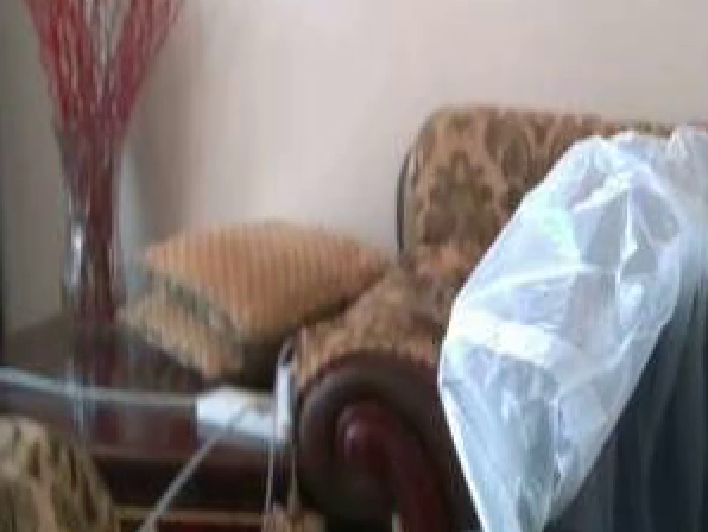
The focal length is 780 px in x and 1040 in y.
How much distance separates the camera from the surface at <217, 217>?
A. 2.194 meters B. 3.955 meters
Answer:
A
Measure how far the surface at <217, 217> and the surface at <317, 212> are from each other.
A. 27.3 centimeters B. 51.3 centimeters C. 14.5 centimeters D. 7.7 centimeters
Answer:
A
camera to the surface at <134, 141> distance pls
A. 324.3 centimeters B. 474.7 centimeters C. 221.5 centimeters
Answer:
C
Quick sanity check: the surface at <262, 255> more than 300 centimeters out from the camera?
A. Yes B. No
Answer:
B
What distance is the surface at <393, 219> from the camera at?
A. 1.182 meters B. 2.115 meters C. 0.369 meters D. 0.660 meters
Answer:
B
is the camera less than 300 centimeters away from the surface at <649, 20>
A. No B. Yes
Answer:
B
